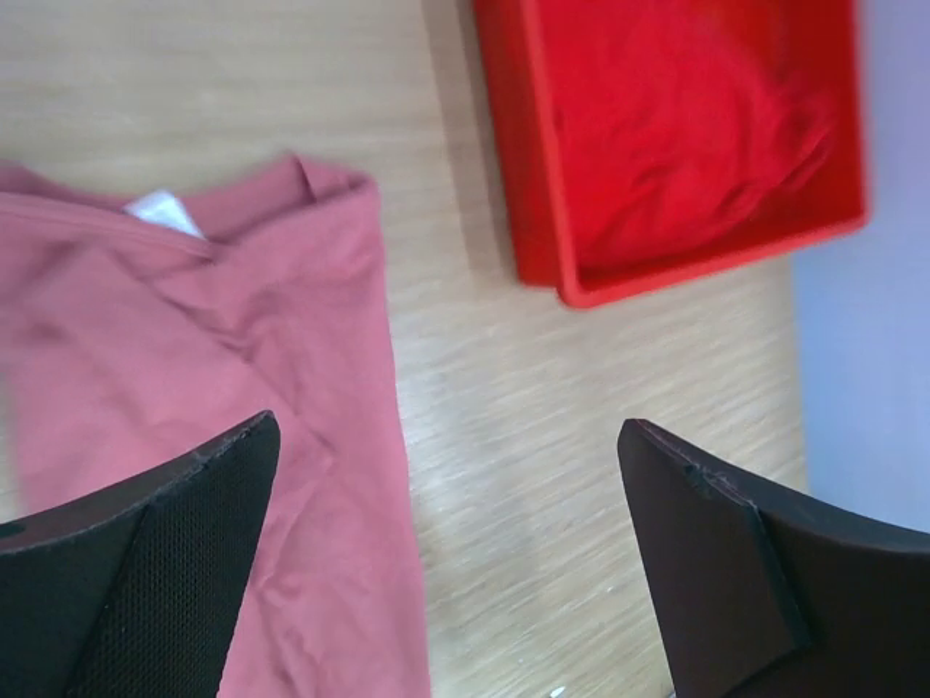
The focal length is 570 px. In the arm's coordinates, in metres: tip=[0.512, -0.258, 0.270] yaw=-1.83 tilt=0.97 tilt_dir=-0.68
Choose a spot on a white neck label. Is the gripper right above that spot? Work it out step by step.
White neck label: at (167, 214)
Where the gripper would land: (254, 370)
Gap right in the image ~ -0.049 m
Gap up in the image ~ 0.096 m
Image right, in the arm's axes = (cos(yaw), sin(yaw)) = (cos(-1.83), sin(-1.83)) = (-0.256, -0.967)
Image up, in the arm's axes = (-sin(yaw), cos(yaw)) = (0.967, -0.256)
Move = gap right * image right + gap up * image up = -0.049 * (-0.256, -0.967) + 0.096 * (0.967, -0.256) = (0.105, 0.023) m
New position = tip + move = (0.512, -0.258) + (0.105, 0.023) = (0.617, -0.235) m
Length of the move = sqrt(0.105**2 + 0.023**2) = 0.107 m
Lined up (within 0.02 m)? 0.107 >= 0.02, so no
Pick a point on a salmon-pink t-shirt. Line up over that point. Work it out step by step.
Salmon-pink t-shirt: at (218, 378)
Where the gripper would land: (254, 370)
Gap right in the image ~ -0.022 m
Gap up in the image ~ -0.005 m
Image right, in the arm's axes = (cos(yaw), sin(yaw)) = (cos(-1.83), sin(-1.83)) = (-0.256, -0.967)
Image up, in the arm's axes = (-sin(yaw), cos(yaw)) = (0.967, -0.256)
Move = gap right * image right + gap up * image up = -0.022 * (-0.256, -0.967) + (-0.005) * (0.967, -0.256) = (0.001, 0.023) m
New position = tip + move = (0.512, -0.258) + (0.001, 0.023) = (0.513, -0.235) m
Length of the move = sqrt(0.001**2 + 0.023**2) = 0.023 m
Lined up to begin with (within 0.02 m)? 0.023 >= 0.02, so no
